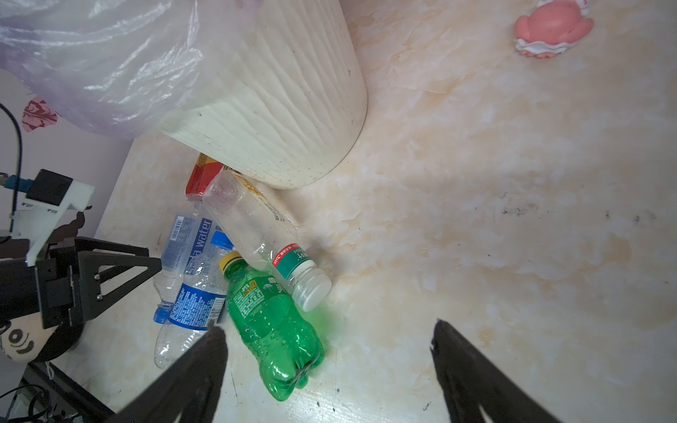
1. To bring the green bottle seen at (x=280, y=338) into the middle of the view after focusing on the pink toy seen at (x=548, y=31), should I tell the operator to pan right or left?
Left.
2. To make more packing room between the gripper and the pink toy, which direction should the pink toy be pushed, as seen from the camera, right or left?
Right.
